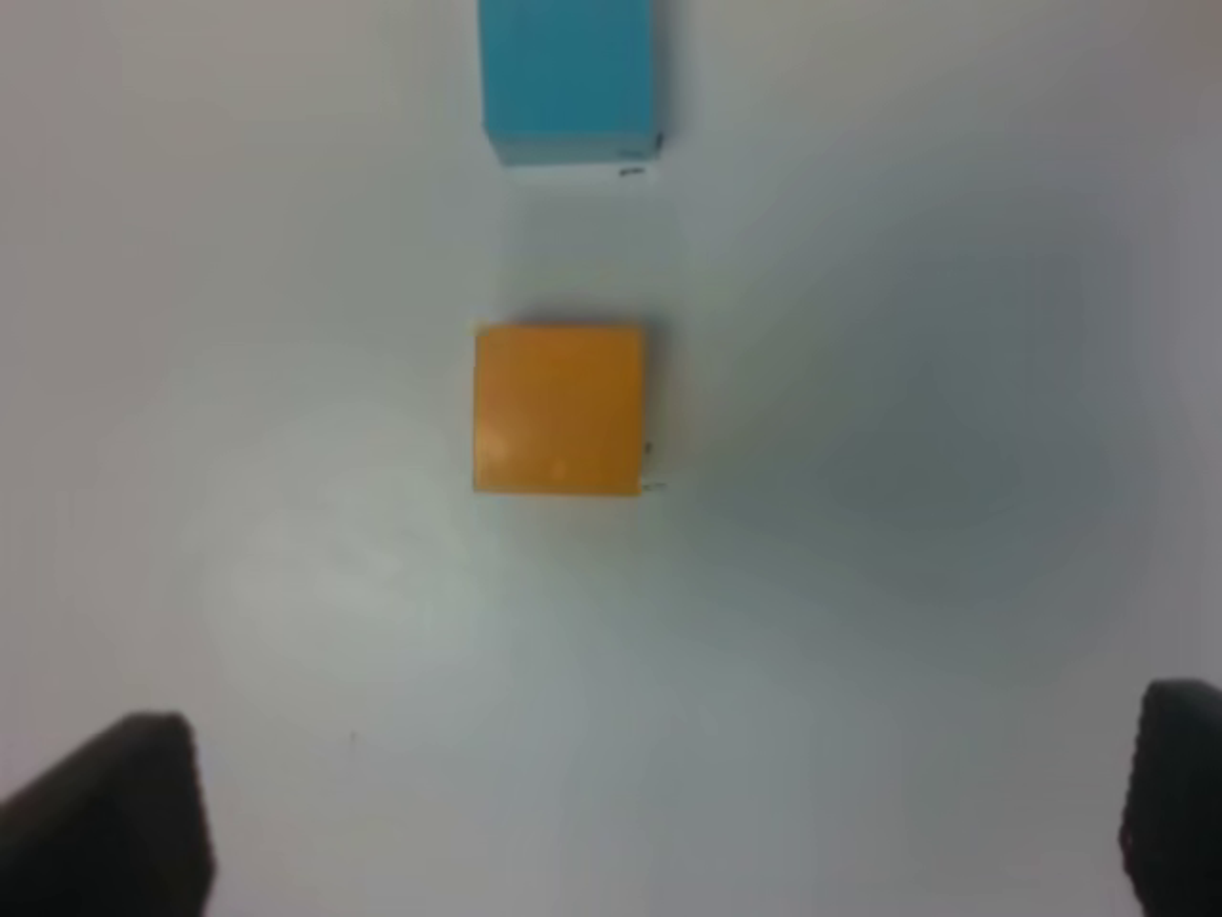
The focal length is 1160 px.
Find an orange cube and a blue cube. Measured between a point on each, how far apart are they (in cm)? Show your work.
Orange cube: at (558, 405), depth ≈ 28.3 cm
Blue cube: at (566, 77), depth ≈ 28.0 cm
Difference across the image ≈ 7.9 cm
Depth difference = 28.3 - 28.0 = 0.3 cm
Straight-line distance = √(difference across the image² + depth difference²) = √(7.9² + 0.3²) = 7.9 cm
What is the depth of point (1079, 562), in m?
0.33
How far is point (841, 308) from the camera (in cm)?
32.3
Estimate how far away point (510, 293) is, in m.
0.32
